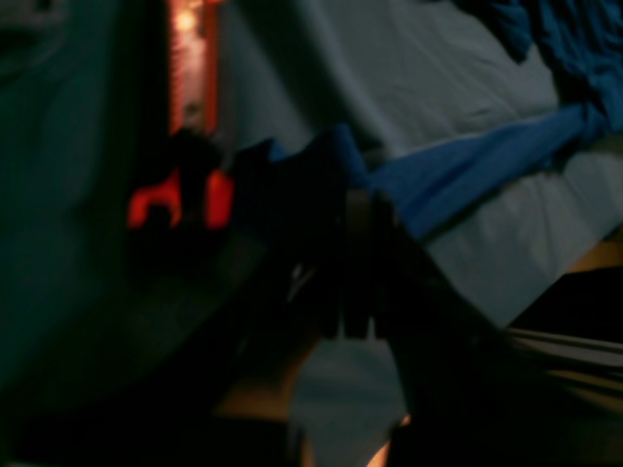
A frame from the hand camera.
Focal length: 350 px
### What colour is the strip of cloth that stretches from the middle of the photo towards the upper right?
The strip of cloth is blue.

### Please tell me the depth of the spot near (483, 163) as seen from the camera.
283 mm

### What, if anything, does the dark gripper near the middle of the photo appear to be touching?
It appears to be touching a piece of crumpled cloth.

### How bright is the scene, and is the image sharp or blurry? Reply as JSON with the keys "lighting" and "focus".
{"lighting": "dim", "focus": "blurry"}

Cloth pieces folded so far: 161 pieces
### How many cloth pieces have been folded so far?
161 pieces

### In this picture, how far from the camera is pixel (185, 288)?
174 mm

